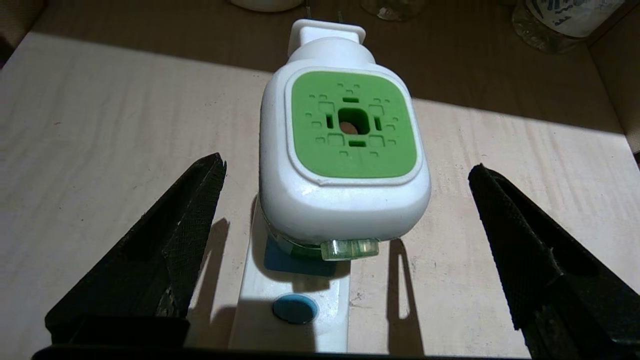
1. Pixel <607, 308> — depth?
[a] 39 mm
[b] 68 mm
[c] 205 mm
[d] 118 mm
b
2. Kindly provide the distance between pixel <409, 131> and pixel <88, 136>.
[a] 205 mm
[b] 107 mm
a
3. How much distance separates the camera from pixel <88, 136>?
[a] 412 mm
[b] 838 mm
[c] 203 mm
c
4. Depth to pixel <409, 131>, please.
[a] 48 mm
[b] 12 mm
[c] 24 mm
[d] 97 mm
d
5. Is it the case that pixel <448, 46> is closer to the camera than pixel <377, 278>?
[a] Yes
[b] No
b
6. Judge whether pixel <440, 71> lies more than 190 mm away from the camera.
[a] Yes
[b] No
a
